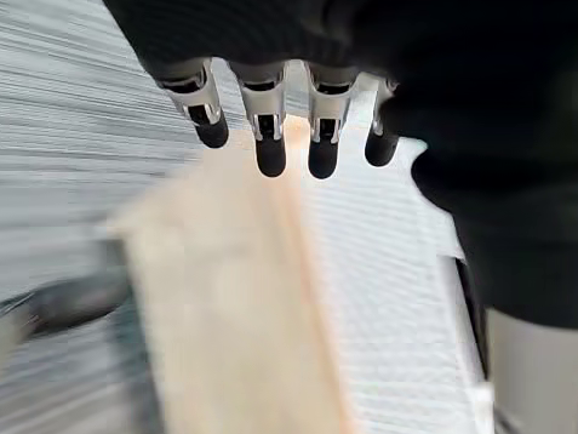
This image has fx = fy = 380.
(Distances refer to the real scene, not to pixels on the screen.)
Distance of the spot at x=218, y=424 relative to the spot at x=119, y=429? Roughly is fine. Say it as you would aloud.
nineteen centimetres
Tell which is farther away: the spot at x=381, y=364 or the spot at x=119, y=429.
the spot at x=119, y=429
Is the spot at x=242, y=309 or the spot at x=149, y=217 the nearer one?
the spot at x=242, y=309
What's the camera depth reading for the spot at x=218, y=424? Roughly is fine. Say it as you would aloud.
fifty-one centimetres
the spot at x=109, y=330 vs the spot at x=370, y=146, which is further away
the spot at x=109, y=330
